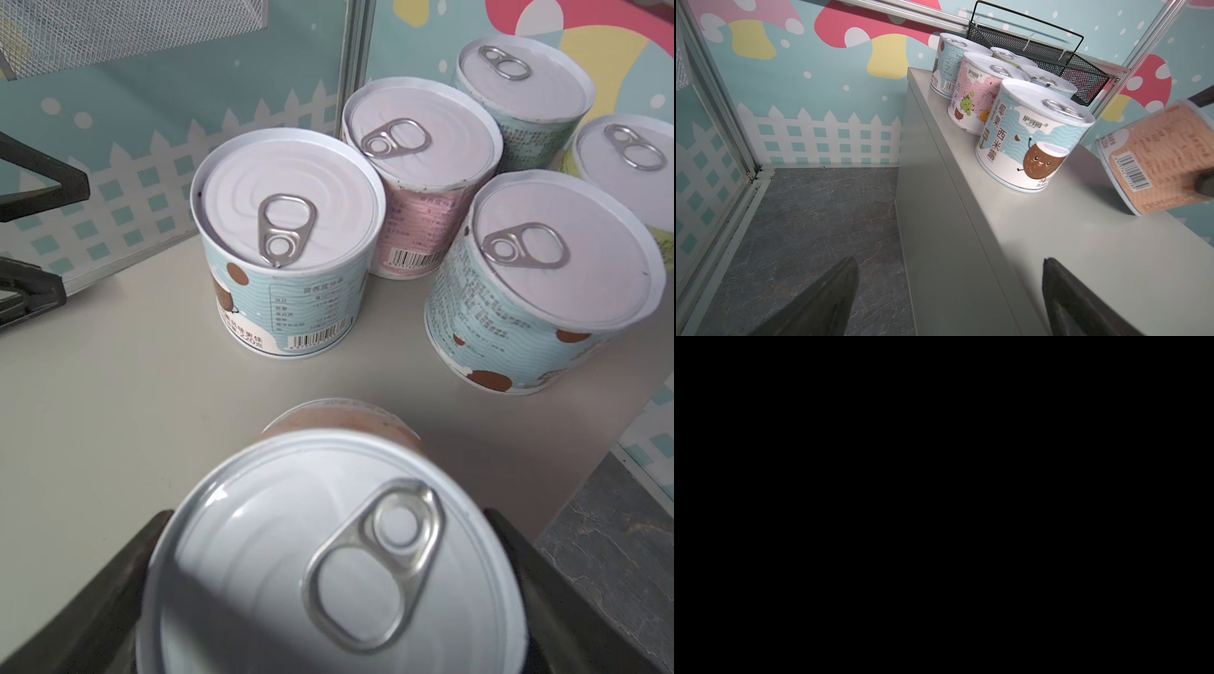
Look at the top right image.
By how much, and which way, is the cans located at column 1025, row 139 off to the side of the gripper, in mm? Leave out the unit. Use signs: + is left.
-57

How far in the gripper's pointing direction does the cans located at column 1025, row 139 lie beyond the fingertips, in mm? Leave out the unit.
66

